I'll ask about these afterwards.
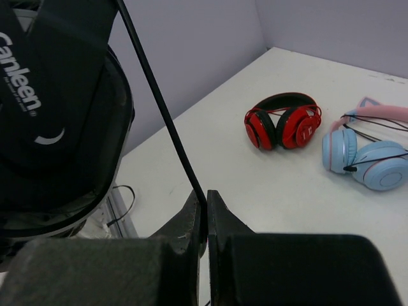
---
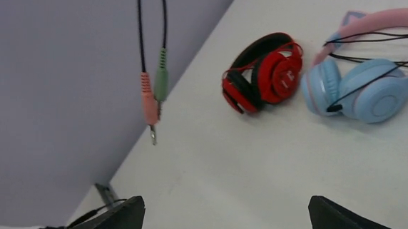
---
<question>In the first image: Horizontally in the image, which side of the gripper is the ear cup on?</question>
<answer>right</answer>
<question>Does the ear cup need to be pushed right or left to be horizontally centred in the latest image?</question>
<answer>left</answer>
